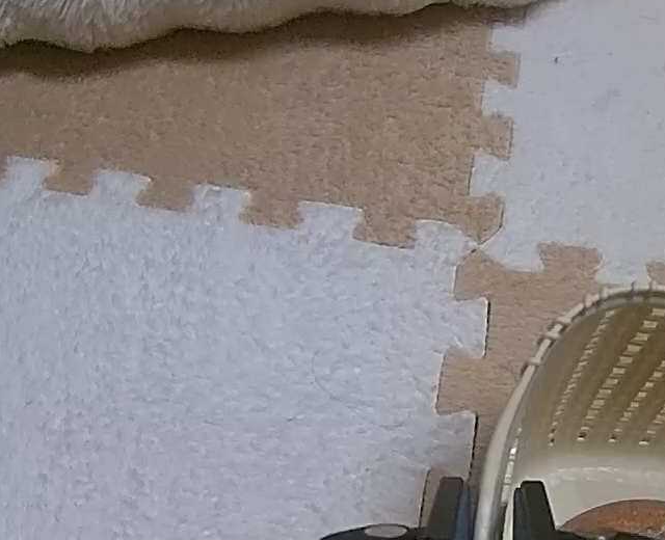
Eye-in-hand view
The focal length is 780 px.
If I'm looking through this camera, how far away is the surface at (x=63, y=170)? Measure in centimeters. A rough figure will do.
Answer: Somewhere near 33 cm.
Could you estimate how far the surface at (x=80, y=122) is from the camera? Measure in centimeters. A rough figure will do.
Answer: It's roughly 34 cm from the lens.
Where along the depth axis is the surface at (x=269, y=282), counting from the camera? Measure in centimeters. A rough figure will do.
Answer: 30 cm or so.
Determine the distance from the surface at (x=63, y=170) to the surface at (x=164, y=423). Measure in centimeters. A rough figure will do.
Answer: Around 13 cm.
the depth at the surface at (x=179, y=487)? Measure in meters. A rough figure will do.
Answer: Estimated at 0.25 m.
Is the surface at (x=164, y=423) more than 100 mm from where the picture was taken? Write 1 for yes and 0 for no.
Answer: 1
